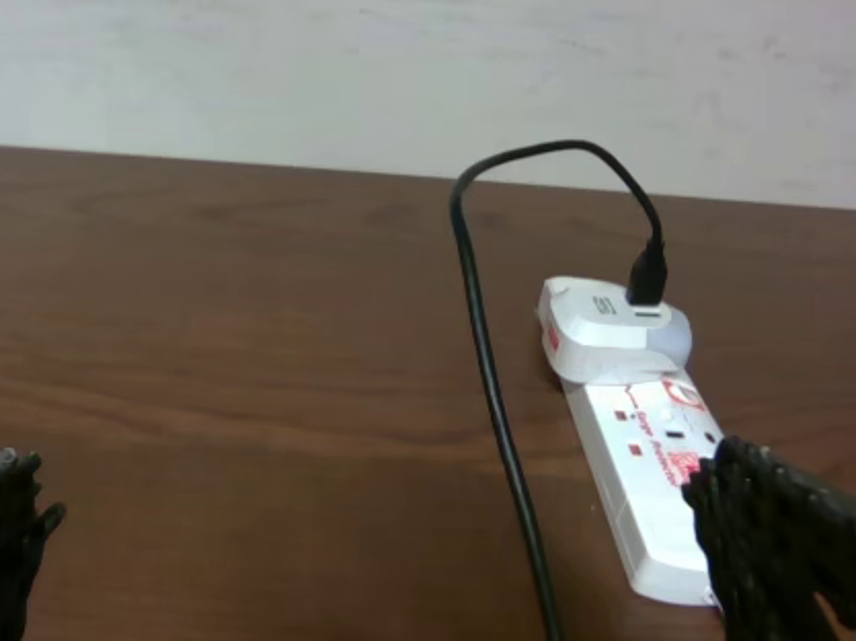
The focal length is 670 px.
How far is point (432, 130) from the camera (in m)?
0.584
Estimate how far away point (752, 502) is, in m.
0.080
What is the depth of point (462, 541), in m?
0.276
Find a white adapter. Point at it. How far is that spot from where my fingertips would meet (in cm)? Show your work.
Where the fingertips would meet: at (351, 513), depth ≈ 9.5 cm
White adapter: at (616, 344), depth ≈ 32.9 cm
Forward = object depth - fingertip depth = 32.9 - 9.5 = 23.4 cm
Right of the fingertips ≈ 13.1 cm
Down from the fingertips ≈ 0.3 cm
Total distance = √(forward² + right² + down²) = √(23.4² + 13.1² + 0.3²) = 26.8 cm
